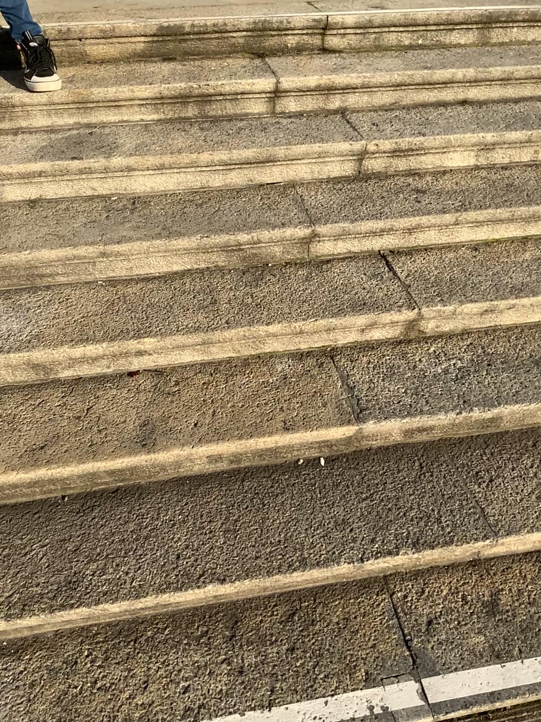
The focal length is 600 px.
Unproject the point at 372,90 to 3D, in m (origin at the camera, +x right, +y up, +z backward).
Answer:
(0.38, 0.98, -2.23)

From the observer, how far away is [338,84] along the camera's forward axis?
2.21 meters

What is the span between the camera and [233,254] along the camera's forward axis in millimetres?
1885

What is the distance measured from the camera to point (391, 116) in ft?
7.34

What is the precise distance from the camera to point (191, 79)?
7.23ft

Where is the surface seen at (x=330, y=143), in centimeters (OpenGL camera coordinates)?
(21, 73, -208)

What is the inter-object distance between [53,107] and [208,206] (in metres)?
0.73

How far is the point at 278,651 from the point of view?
137 cm

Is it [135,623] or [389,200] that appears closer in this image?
[135,623]

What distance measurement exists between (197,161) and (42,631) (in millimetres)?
1476

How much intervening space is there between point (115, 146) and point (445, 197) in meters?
1.14

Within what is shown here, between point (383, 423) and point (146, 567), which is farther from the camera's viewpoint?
point (383, 423)

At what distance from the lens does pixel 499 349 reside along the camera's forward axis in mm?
1804

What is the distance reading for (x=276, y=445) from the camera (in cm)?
156

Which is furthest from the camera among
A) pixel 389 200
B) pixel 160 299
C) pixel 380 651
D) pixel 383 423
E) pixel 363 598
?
pixel 389 200

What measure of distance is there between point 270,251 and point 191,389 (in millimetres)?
520

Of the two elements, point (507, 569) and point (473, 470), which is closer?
point (507, 569)

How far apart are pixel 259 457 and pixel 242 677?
517 millimetres

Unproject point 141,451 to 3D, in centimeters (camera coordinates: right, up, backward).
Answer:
(-33, -25, -151)

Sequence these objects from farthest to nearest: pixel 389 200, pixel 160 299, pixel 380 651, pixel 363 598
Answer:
1. pixel 389 200
2. pixel 160 299
3. pixel 363 598
4. pixel 380 651

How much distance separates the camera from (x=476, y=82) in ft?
7.59

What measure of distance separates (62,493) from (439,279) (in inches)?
50.3

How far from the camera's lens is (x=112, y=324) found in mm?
1708
